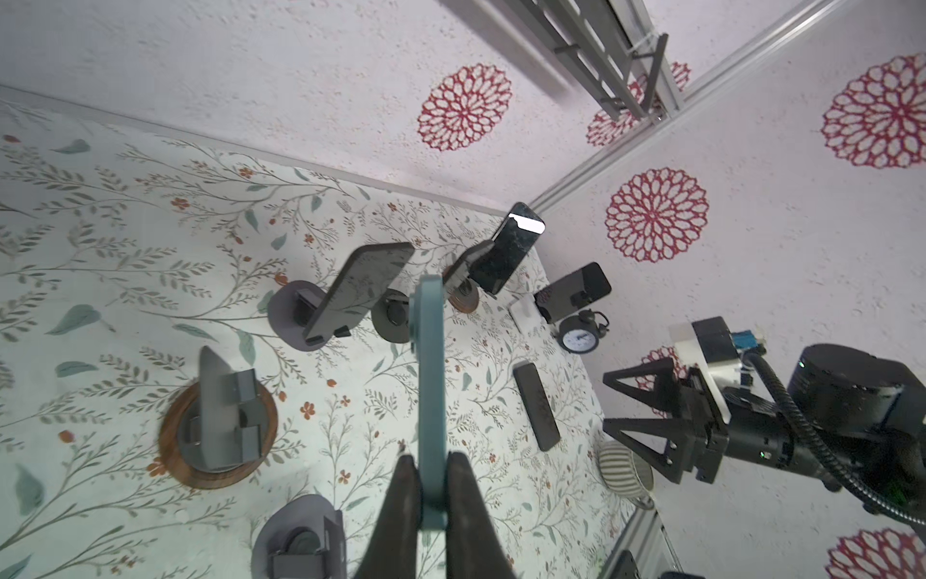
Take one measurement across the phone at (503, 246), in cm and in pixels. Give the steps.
Actual span: about 6.7 cm
Edge pixels: (492, 238), (522, 260)
Span in pixels = sqrt((522 - 492)^2 + (260 - 238)^2) = 37 px
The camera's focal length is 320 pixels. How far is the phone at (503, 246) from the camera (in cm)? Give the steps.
Distance = focal length * actual span / span in pixels = 320 * 6.7 / 37 = 57.9 cm
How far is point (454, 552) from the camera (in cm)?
6.3
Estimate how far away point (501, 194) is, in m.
0.87
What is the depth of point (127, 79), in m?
0.35
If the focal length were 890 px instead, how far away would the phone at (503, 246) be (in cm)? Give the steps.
Distance = focal length * actual span / span in pixels = 890 * 6.7 / 37 = 161.2 cm
